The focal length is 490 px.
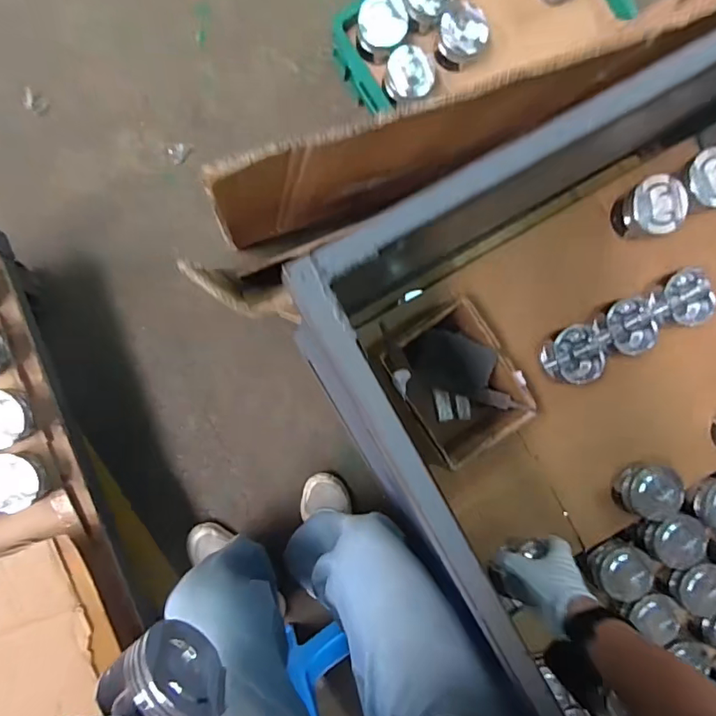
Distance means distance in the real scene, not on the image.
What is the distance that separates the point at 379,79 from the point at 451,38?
135mm

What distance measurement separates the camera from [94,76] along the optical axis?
3.161 ft

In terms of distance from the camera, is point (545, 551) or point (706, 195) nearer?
point (545, 551)

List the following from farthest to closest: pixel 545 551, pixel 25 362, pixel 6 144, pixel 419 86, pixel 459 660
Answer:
pixel 6 144 → pixel 419 86 → pixel 25 362 → pixel 545 551 → pixel 459 660

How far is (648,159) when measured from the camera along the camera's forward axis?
88.3cm

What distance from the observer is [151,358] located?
0.981 m

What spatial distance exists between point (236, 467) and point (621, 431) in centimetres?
70.2

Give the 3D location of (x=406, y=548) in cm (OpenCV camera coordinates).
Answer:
(5.1, 21.2, 51.9)

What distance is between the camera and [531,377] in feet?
2.683

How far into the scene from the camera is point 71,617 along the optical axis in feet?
2.192

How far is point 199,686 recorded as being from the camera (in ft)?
1.111

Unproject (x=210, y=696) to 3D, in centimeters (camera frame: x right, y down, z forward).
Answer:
(-11.4, 26.1, 34.0)

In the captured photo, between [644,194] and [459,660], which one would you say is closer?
[459,660]

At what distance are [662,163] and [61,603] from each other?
3.774 ft

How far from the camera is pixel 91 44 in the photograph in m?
0.956

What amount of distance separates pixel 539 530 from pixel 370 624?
0.396m

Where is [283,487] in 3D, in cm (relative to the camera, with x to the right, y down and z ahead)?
(-15.8, 27.7, 99.4)

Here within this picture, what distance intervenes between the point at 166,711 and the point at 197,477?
68.8 centimetres

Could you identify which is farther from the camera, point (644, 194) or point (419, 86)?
point (419, 86)

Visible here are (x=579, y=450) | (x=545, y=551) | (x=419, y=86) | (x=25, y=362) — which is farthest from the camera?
(x=419, y=86)

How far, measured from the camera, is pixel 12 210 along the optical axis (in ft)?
3.374

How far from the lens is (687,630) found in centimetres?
79.4

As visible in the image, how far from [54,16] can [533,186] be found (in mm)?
898
